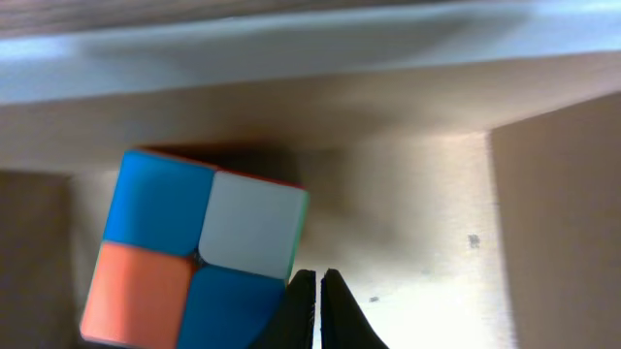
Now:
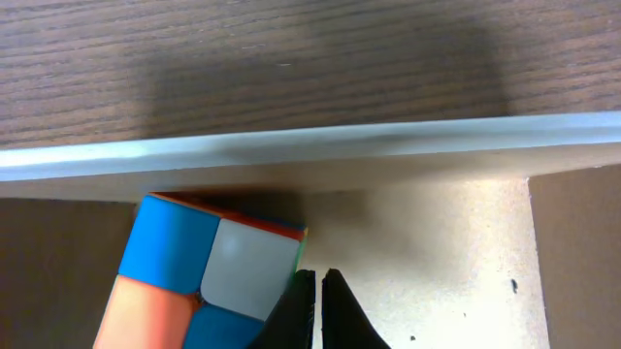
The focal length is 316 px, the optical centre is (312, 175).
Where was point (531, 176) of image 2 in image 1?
[490, 129]
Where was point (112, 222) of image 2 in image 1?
[38, 195]
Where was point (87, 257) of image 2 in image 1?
[5, 234]
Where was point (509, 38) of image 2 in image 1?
out of view
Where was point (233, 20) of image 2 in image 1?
out of view
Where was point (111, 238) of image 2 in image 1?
[38, 213]
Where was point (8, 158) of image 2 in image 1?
out of view
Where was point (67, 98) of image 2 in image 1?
out of view
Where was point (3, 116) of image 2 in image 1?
out of view
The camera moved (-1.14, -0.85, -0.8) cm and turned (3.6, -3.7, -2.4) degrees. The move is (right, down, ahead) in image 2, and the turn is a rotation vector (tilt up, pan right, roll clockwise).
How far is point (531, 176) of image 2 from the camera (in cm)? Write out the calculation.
Match in image 1: (490, 129)
Lens distortion: small
With the camera's turn undone = (490, 129) rotated by (-3.6, 3.7, 2.4) degrees = (518, 156)
Parallax in y = 156 - 176 = -20 px
Pixels from centre = 156 - 175 = -19 px
Depth = (focal length * move down - pixels from centre * move ahead) / parallax = (316 * (-0.85) - (-19) * (-0.8)) / (-20) = (-268.6 - 15.2) / (-20) = -283.8 / (-20) = 14.2 cm
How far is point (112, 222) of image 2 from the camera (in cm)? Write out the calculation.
Match in image 1: (38, 195)
Lens distortion: small
With the camera's turn undone = (38, 195) rotated by (-3.6, 3.7, 2.4) degrees = (70, 203)
Parallax in x = 70 - 112 = -42 px
Pixels from centre = 70 - 312 = -242 px
Depth = (focal length * move right - pixels from centre * move ahead) / parallax = (316 * (-1.14) - (-242) * (-0.8)) / (-42) = (-360.24 - 193.6) / (-42) = -553.84 / (-42) = 13.2 cm
